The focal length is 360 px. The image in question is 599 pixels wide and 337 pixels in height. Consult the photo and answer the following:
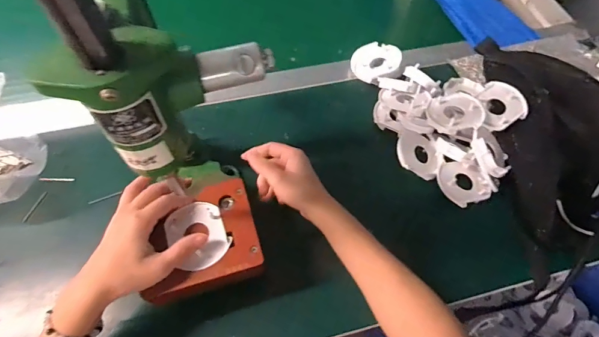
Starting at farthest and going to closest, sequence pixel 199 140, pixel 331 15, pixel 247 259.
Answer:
1. pixel 331 15
2. pixel 199 140
3. pixel 247 259

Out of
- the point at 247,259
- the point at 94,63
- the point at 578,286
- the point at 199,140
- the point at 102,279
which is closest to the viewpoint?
the point at 94,63

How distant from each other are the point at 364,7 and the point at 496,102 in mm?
780

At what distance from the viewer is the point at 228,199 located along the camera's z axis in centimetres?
39.3

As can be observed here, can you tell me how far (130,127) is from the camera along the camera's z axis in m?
0.21

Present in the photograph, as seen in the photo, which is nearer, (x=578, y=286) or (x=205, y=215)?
(x=205, y=215)

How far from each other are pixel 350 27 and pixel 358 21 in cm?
2.9

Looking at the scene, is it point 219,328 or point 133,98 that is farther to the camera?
point 219,328

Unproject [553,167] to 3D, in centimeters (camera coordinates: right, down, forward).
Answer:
(32.9, -0.1, 46.8)

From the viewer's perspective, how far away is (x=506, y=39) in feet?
2.05

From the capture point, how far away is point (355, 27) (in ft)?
3.83

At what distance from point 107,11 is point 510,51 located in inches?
21.82

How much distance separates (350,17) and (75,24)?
3.644 ft

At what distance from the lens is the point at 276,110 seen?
550mm

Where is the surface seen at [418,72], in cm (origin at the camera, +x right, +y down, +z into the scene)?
(16.7, -13.5, 50.7)

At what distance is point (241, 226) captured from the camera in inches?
14.76

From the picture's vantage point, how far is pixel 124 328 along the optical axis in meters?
0.39

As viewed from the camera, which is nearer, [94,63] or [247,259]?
[94,63]

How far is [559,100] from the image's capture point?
0.49 metres

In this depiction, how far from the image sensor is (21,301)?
0.41m

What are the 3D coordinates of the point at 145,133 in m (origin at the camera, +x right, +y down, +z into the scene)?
(-0.095, -0.021, 0.221)

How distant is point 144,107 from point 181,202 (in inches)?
7.38

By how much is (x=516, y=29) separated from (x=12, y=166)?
83.1cm
